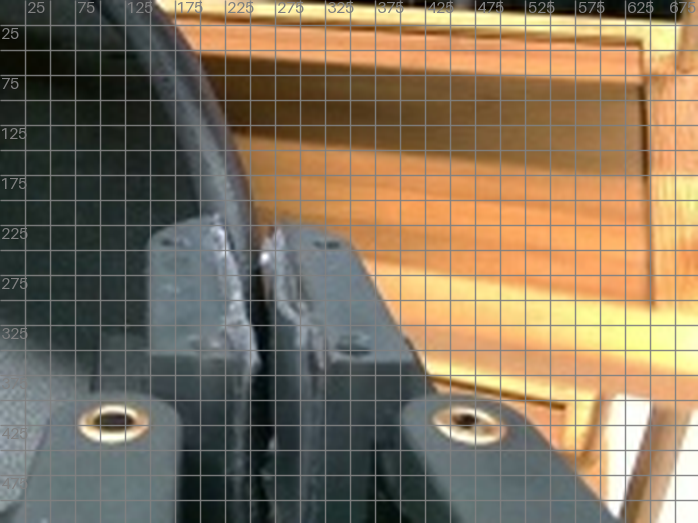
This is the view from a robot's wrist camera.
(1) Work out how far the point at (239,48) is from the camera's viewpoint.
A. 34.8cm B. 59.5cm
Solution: A
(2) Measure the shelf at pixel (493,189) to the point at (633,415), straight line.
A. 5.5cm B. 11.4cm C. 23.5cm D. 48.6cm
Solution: C
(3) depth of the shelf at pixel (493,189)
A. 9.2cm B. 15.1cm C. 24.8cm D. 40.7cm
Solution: C
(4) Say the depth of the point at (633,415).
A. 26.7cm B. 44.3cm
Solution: B
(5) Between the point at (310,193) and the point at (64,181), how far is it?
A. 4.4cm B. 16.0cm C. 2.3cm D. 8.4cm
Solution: D
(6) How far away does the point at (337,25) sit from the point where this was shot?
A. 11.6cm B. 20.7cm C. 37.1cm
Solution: C
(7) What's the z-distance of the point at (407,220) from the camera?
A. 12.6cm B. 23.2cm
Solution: B
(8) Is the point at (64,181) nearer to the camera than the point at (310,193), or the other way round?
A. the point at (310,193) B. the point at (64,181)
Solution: B
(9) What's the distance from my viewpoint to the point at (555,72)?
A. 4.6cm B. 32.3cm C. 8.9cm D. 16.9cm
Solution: B
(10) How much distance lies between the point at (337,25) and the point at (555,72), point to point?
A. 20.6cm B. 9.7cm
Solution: B
